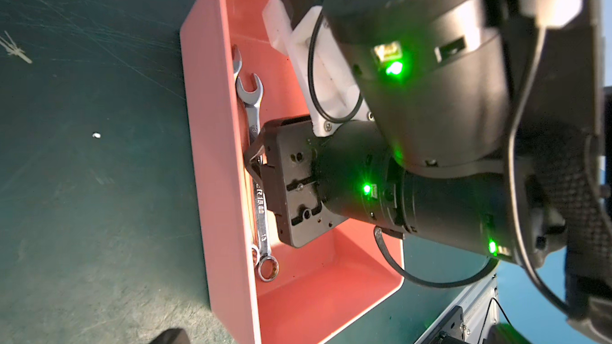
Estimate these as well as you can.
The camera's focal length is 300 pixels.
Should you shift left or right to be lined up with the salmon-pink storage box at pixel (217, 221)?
left

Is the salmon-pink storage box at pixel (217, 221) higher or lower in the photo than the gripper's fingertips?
higher

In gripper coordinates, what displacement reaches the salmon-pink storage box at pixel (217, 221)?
left 8.0 cm, down 4.2 cm and forward 9.2 cm

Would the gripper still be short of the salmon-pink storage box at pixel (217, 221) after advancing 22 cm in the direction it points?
nope

